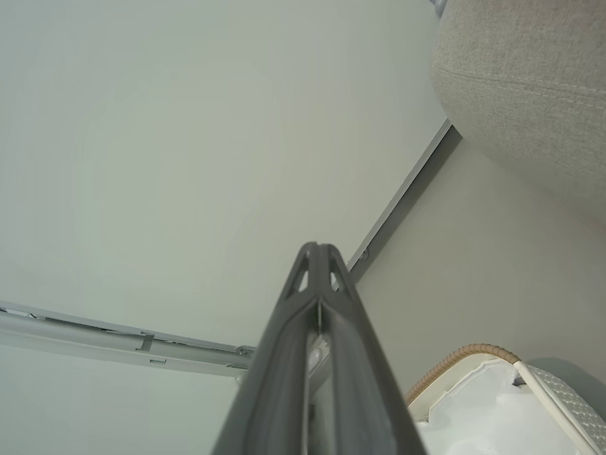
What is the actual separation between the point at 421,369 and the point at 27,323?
86.7cm

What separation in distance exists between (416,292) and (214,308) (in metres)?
0.513

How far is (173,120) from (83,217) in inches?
11.13

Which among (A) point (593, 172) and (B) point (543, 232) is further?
(B) point (543, 232)

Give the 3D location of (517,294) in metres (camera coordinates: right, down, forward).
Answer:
(0.342, 0.106, 0.479)

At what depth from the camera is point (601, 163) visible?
18.1 cm

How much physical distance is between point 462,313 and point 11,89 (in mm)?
861

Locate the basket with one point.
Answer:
(568, 405)

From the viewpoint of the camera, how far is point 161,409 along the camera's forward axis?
660 mm

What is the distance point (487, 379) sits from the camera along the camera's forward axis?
0.390m

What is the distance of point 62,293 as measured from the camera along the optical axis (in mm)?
722

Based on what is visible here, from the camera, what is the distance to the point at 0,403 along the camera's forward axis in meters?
0.540

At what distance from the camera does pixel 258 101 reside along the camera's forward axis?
1.883 feet

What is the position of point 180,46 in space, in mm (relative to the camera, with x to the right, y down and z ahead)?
(-203, -299, 507)

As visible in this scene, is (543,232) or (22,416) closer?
(543,232)

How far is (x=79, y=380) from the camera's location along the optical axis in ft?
2.067

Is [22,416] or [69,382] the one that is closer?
[22,416]

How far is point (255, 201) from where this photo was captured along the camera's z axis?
2.237 ft
